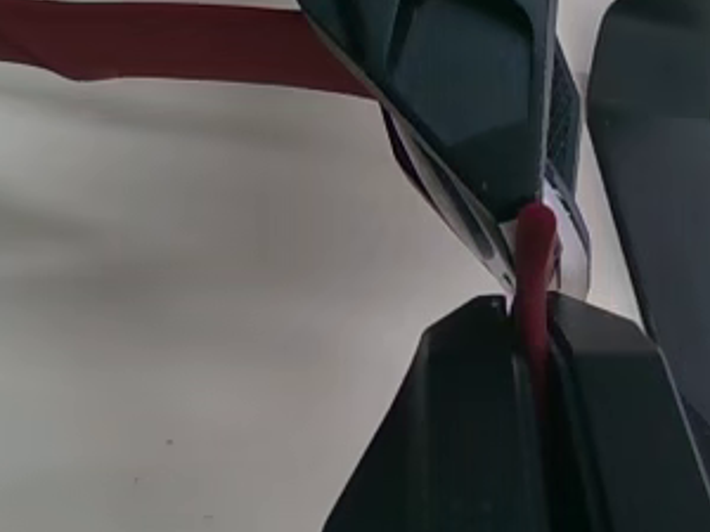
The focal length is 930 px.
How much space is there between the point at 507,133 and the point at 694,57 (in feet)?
0.664

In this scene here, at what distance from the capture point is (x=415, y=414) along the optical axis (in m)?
0.074

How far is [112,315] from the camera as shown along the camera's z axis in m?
0.168

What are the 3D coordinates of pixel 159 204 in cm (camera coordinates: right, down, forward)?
(-3.7, -1.2, 18.1)

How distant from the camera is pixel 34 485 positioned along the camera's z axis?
0.495 feet

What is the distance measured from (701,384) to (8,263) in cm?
16.4

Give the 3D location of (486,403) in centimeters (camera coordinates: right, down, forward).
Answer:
(1.0, 1.1, 7.2)

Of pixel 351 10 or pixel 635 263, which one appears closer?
pixel 351 10

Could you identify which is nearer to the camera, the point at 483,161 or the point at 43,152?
the point at 483,161

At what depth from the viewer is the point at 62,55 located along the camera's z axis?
0.455 feet

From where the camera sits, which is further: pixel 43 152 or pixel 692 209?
pixel 692 209

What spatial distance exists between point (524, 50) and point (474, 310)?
0.027 m

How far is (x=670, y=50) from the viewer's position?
0.263 metres

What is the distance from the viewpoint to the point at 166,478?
161 mm

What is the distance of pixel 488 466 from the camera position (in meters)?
0.066

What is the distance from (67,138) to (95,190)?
0.038ft

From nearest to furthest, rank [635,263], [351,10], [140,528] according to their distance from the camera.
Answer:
[351,10], [140,528], [635,263]

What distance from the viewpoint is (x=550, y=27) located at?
94 millimetres

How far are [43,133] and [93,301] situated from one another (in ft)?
0.111

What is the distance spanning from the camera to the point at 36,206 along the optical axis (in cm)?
16.9

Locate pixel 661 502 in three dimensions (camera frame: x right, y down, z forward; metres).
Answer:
(0.021, 0.016, 0.062)

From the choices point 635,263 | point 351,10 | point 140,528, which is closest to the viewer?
point 351,10
